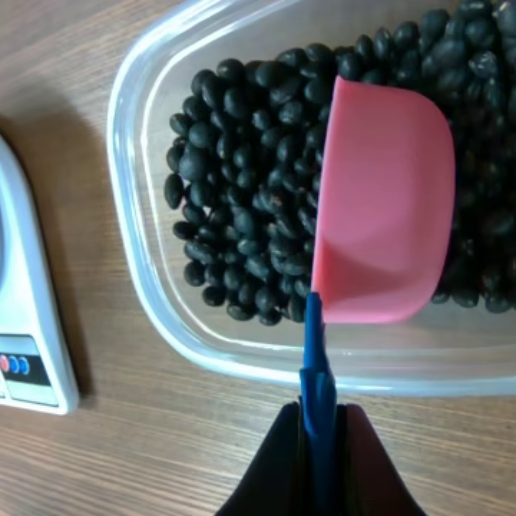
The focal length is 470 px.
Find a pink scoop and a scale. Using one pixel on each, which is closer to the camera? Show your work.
Pink scoop: at (384, 208), depth ≈ 12.3 cm
Scale: at (0, 331), depth ≈ 32.8 cm
Compare the depths: 12.3 < 32.8
Answer: pink scoop
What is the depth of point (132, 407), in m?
0.305
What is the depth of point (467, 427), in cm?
19.4
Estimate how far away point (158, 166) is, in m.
0.170
